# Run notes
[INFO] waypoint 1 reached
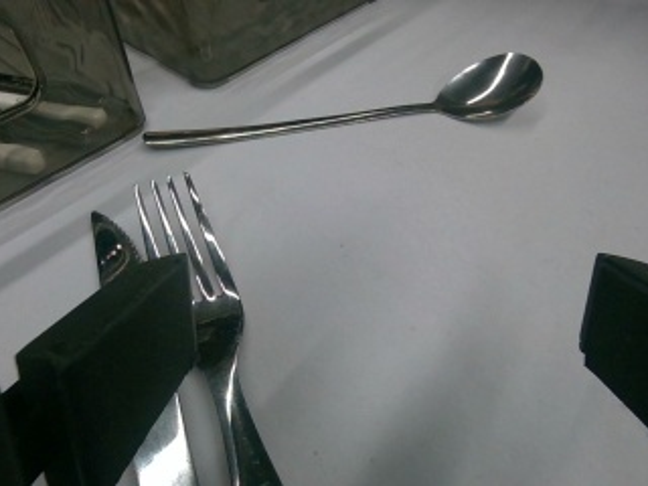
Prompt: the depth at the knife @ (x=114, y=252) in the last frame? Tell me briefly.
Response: Around 6.0 inches.

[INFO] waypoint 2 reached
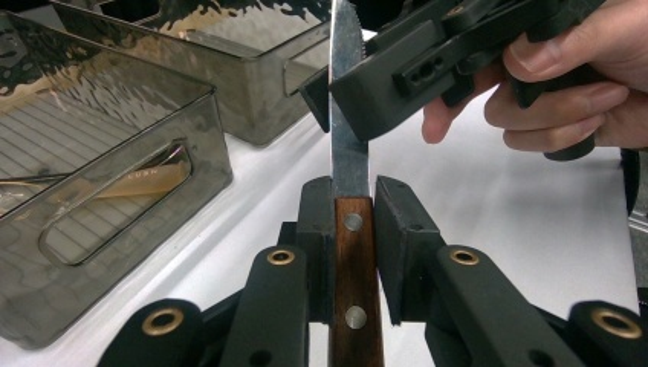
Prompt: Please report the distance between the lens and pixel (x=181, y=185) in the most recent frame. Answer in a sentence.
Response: It's roughly 8.1 inches from the lens.

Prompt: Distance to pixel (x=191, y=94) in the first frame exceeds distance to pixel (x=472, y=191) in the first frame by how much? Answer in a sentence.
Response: The gap is 1.1 inches.

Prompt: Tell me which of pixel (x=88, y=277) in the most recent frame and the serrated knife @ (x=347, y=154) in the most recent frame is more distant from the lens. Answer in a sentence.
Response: I think pixel (x=88, y=277) in the most recent frame.

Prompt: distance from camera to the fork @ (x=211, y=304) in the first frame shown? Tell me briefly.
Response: Around 5.6 inches.

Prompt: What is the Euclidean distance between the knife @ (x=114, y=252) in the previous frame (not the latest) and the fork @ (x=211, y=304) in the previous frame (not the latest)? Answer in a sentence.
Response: I get 1.6 inches.

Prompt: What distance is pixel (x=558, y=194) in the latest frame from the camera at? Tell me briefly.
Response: 9.8 inches, roughly.

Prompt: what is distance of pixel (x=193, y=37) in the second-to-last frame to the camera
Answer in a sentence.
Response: It's roughly 7.7 inches from the lens.

